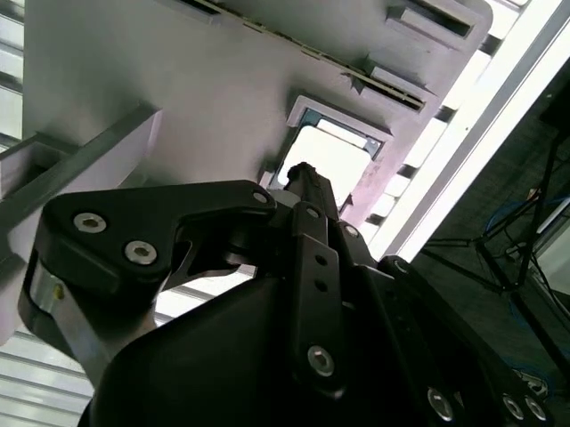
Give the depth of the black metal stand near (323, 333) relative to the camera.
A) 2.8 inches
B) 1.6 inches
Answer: A
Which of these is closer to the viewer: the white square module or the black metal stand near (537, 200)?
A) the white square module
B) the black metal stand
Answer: A
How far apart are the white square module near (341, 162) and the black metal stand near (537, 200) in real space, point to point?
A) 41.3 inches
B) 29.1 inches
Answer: A
